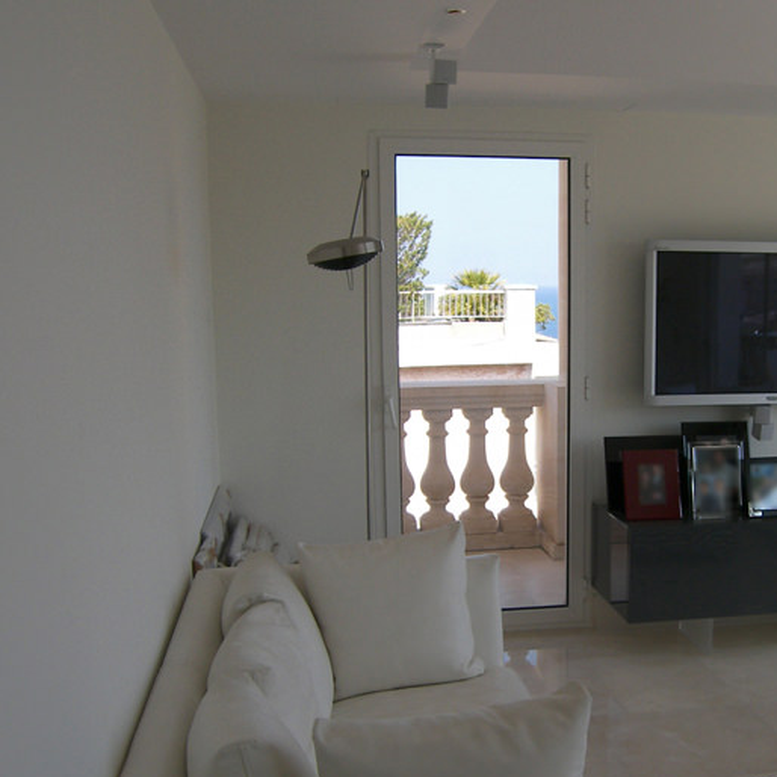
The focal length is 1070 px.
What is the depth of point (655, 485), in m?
4.569
